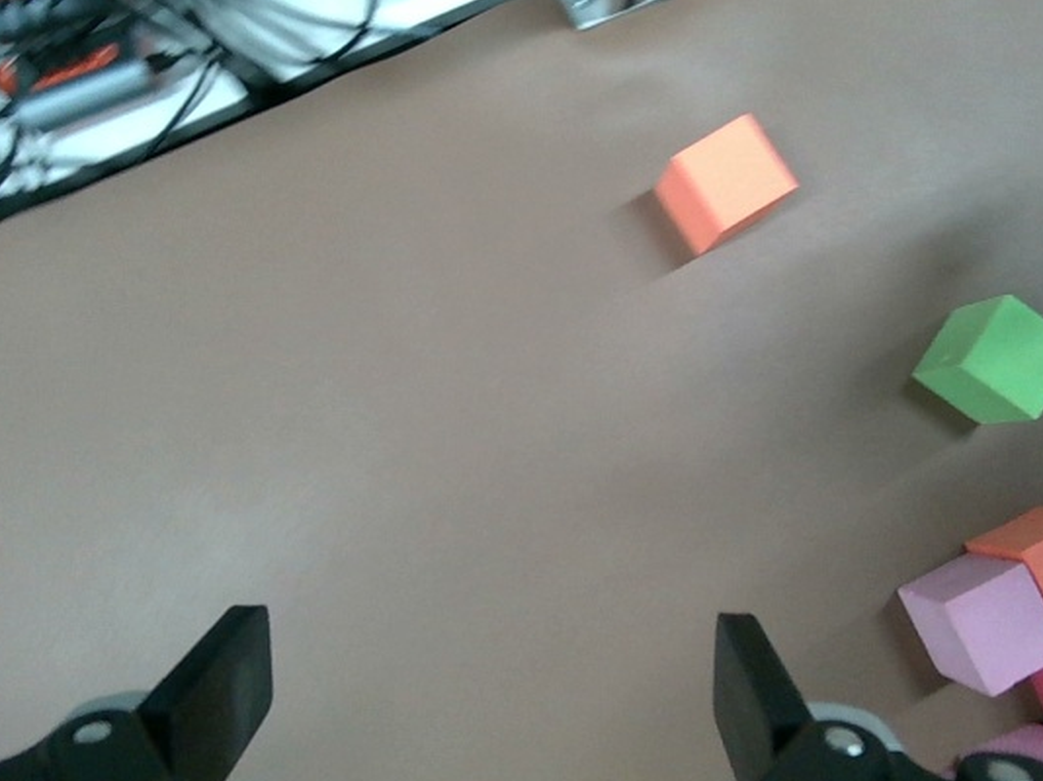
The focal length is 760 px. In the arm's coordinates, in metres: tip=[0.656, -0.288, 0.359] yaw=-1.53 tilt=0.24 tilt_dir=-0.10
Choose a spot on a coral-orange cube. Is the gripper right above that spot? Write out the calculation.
Coral-orange cube: at (725, 182)
Going straight down, the gripper lands at: (511, 536)
Gap right in the picture ≈ 0.143 m
Gap up in the picture ≈ 0.227 m
Picture right, in the arm's axes = (cos(yaw), sin(yaw)) = (cos(-1.53), sin(-1.53)) = (0.041, -0.999)
Picture up, in the arm's axes = (-sin(yaw), cos(yaw)) = (0.999, 0.041)
Move = gap right · picture right + gap up · picture up = 0.143 · (0.041, -0.999) + 0.227 · (0.999, 0.041) = (0.233, -0.134) m
New position = tip + move = (0.656, -0.288) + (0.233, -0.134) = (0.889, -0.422) m
Length of the move = √(0.233² + (-0.134)²) = 0.269 m
Lined up (within 0.02 m)? 0.269 ≥ 0.02, so no
